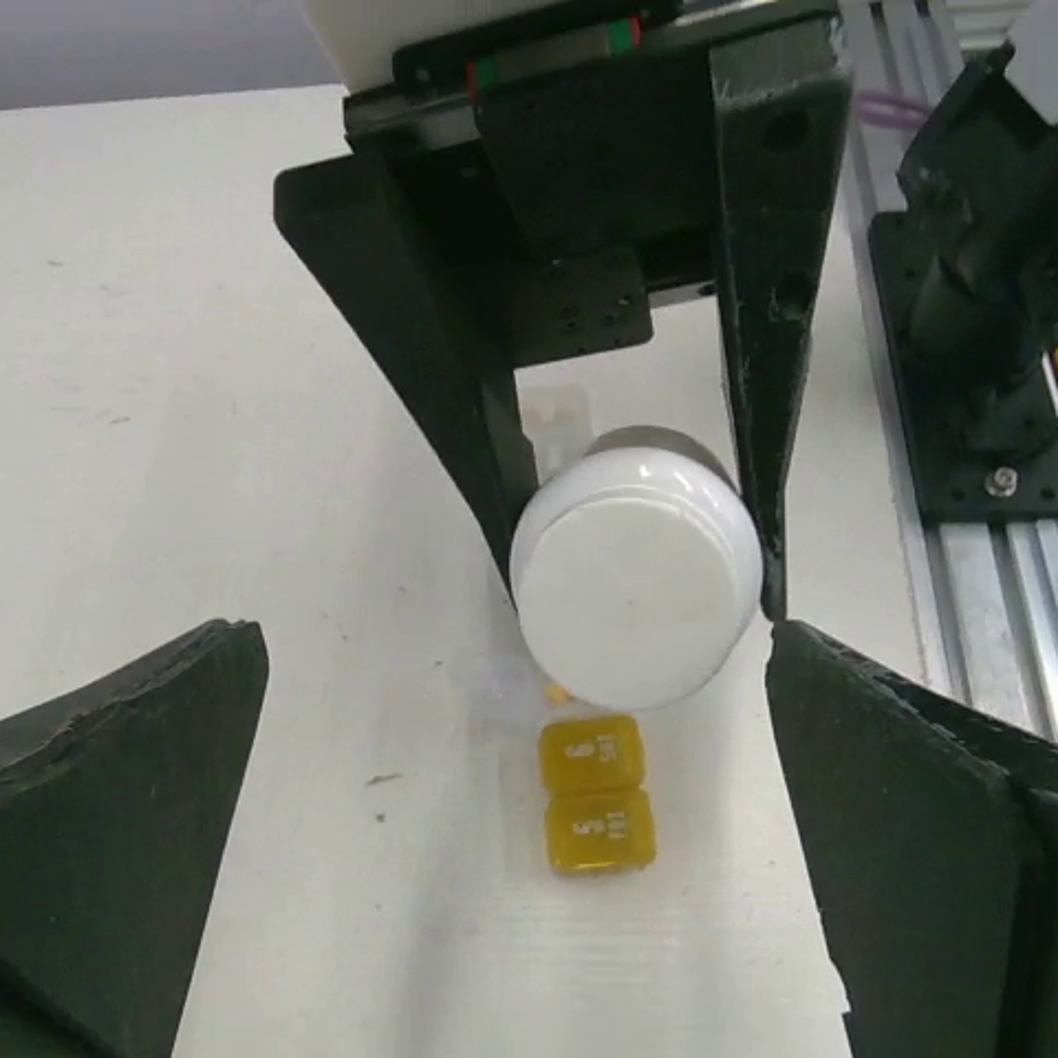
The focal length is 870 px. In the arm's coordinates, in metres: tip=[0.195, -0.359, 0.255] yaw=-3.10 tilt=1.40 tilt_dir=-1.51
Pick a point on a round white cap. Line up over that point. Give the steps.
Round white cap: at (633, 563)
Going straight down, the gripper lands at: (584, 859)
Offset right in the image ≈ 0.022 m
Offset up in the image ≈ 0.019 m
Image right, in the arm's axes = (cos(yaw), sin(yaw)) = (cos(-3.10), sin(-3.10)) = (-0.999, -0.042)
Image up, in the arm's axes = (-sin(yaw), cos(yaw)) = (0.042, -0.999)
Move = offset right × image right + offset up × image up = 0.022 × (-0.999, -0.042) + 0.019 × (0.042, -0.999) = (-0.021, -0.020) m
Target = tip + move = (0.195, -0.359) + (-0.021, -0.020) = (0.174, -0.379) m
Length of the move = √((-0.021)² + (-0.020)²) = 0.029 m
Lined up to begin with (within 0.02 m)? 0.029 ≥ 0.02, so no
